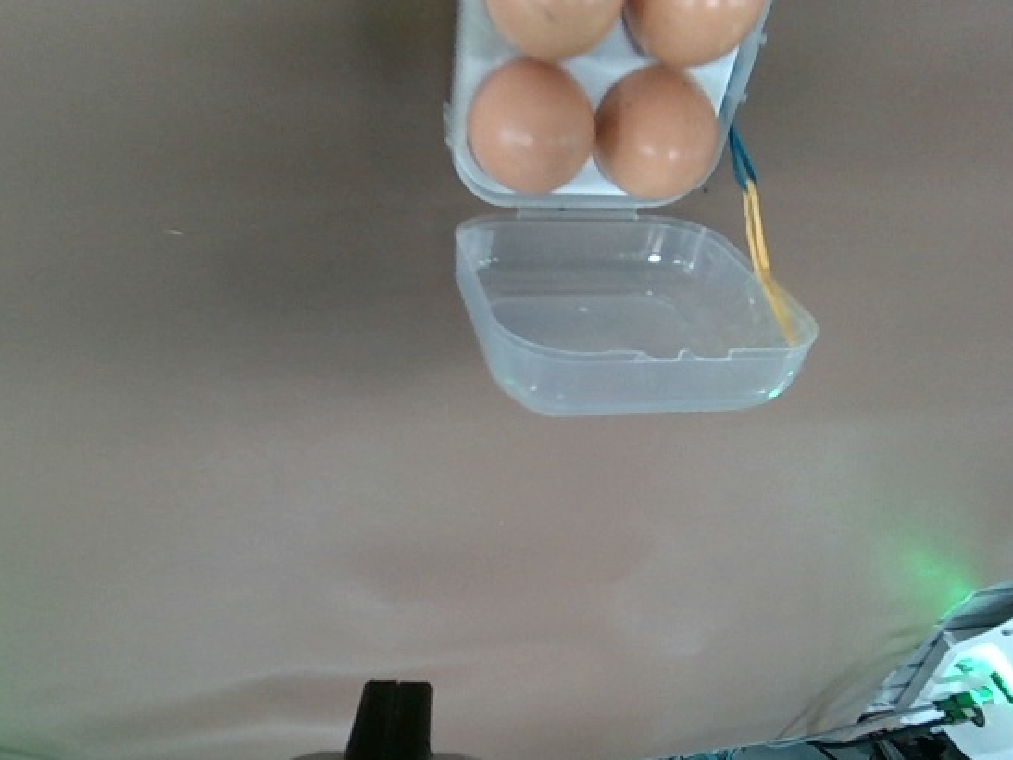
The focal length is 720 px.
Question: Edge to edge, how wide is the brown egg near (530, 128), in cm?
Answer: 4.3 cm or so.

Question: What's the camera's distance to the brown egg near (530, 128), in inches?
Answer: The camera is 9.3 in from the brown egg near (530, 128).

